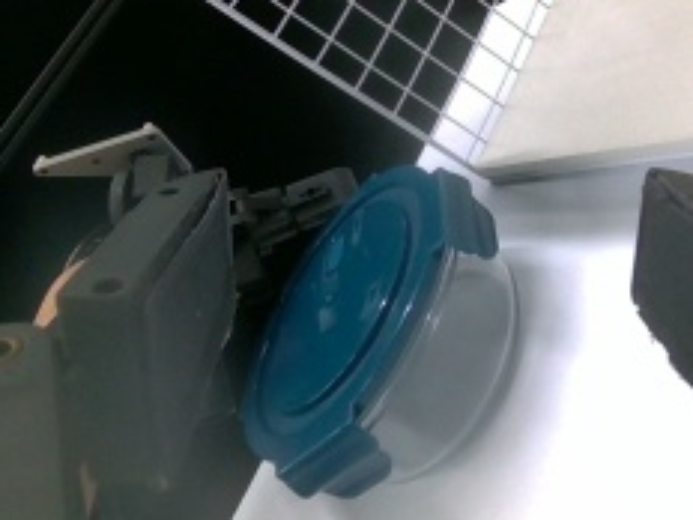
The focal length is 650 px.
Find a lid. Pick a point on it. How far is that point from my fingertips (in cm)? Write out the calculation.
Where the fingertips would meet: pixel (429, 222), depth: about 11.2 cm
Lid: pixel (359, 297), depth: about 28.9 cm
Forward = object depth - fingertip depth = 28.9 - 11.2 = 17.7 cm
Right of the fingertips: about -1.7 cm
Down from the fingertips: about 4.6 cm
Distance = sqrt(forward^2 + right^2 + down^2) = sqrt(17.7^2 + (-1.7)^2 + 4.6^2) = 18.4 cm
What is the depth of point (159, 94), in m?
1.188
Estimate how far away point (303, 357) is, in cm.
30.5
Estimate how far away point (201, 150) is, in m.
1.203
